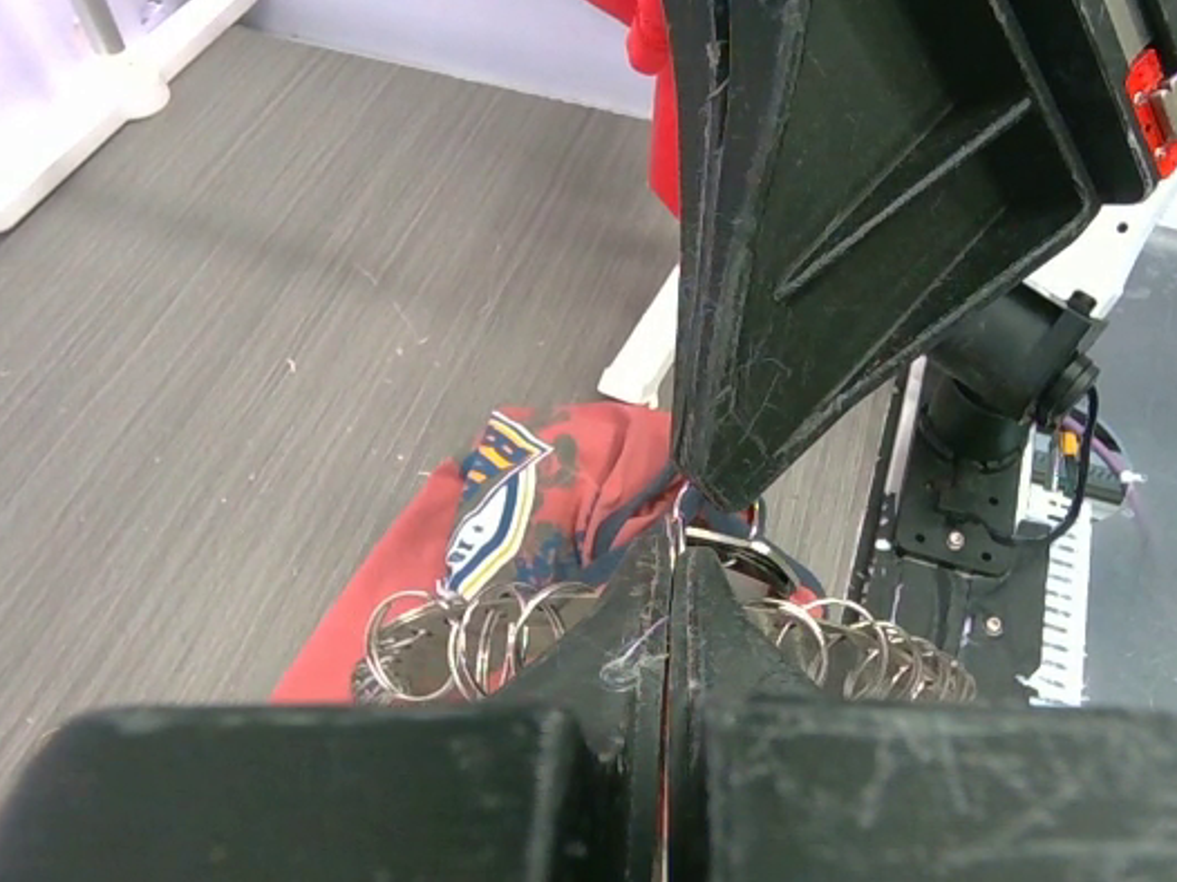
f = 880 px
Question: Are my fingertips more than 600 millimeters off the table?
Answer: No.

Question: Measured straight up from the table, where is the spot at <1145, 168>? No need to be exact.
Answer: Approx. 382 millimeters.

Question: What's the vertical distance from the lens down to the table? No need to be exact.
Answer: Approx. 470 millimeters.

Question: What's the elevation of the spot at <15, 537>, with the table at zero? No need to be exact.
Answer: Approx. 0 millimeters.

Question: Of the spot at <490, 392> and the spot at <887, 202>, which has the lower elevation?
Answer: The spot at <490, 392>.

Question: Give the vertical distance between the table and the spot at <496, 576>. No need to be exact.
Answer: Approx. 50 millimeters.

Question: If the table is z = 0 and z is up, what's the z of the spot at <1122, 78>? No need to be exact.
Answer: Approx. 394 millimeters.

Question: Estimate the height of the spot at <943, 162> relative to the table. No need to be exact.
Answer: Approx. 382 millimeters.

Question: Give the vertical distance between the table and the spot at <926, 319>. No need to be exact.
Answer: Approx. 360 millimeters.

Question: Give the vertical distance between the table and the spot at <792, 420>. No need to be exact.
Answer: Approx. 352 millimeters.

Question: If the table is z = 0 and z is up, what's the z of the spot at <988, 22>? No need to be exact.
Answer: Approx. 399 millimeters.

